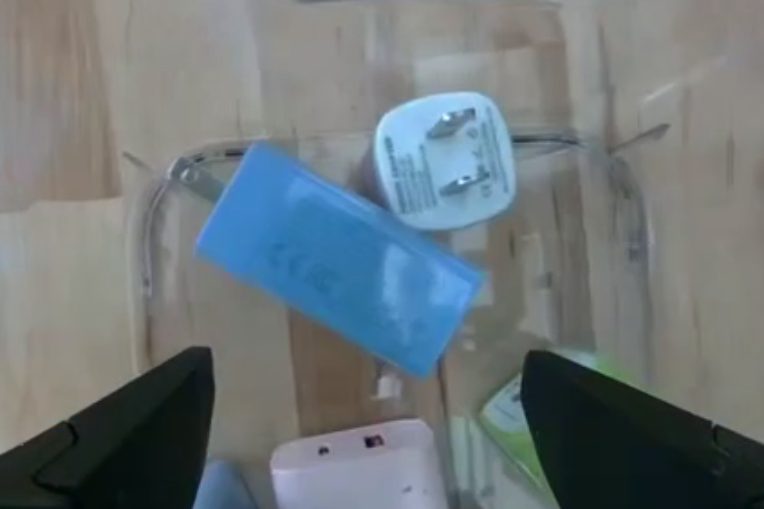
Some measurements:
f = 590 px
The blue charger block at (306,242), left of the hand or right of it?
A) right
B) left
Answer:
B)
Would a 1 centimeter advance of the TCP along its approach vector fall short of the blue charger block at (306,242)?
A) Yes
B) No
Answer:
A)
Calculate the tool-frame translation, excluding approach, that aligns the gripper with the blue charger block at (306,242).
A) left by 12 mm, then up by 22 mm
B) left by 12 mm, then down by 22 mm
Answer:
A)
